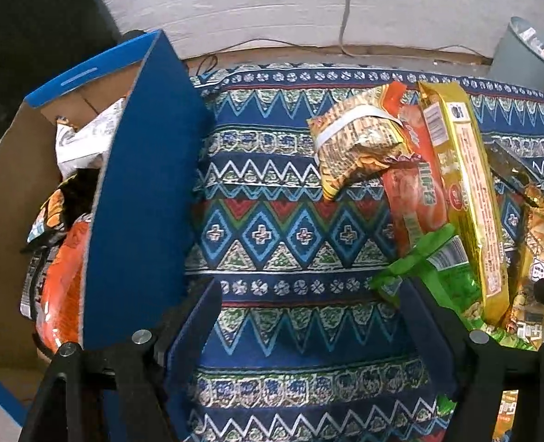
### How far apart are the surface at x=382, y=321 and the surface at x=407, y=81 in real space, point to point?
23.9 centimeters

### Tell me the distance from the viewpoint to the surface at x=407, y=81.
24.9 centimeters

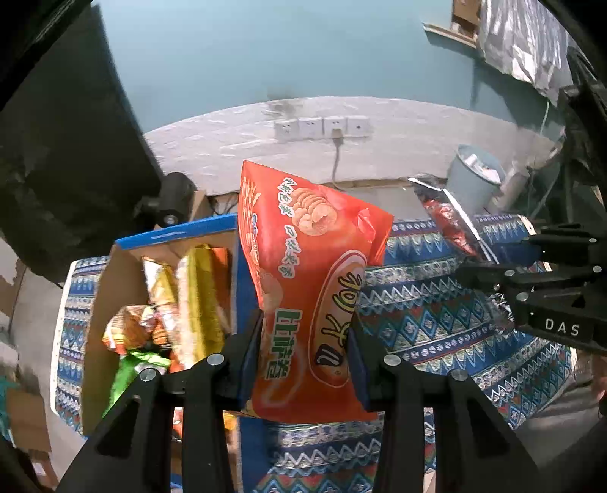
### How far apart are the surface at x=348, y=400 and the surface at x=222, y=444 in real space, point to point?
8.0 centimeters

### Tell me the distance from the viewpoint to the surface at x=214, y=363.
7.1 centimeters

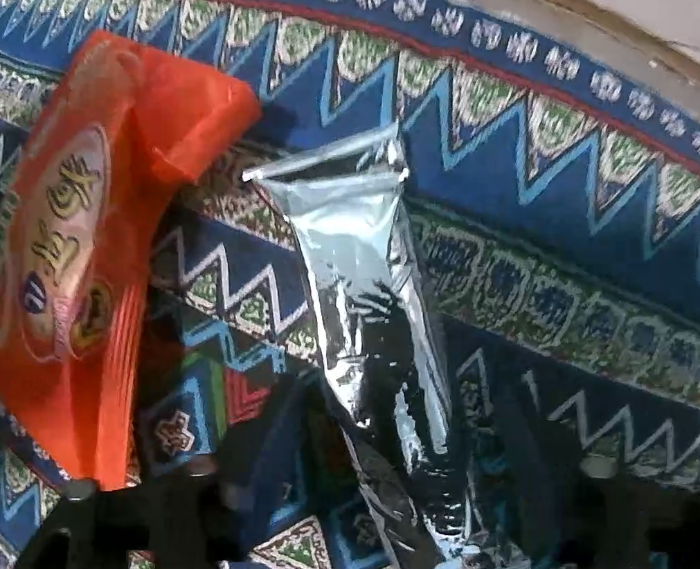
### How far apart are the surface at x=571, y=243 and the surface at x=442, y=175 in real space, point to point?
4.6 centimeters

### Tell me the distance from the viewpoint to the surface at x=442, y=175.
12.7 centimeters

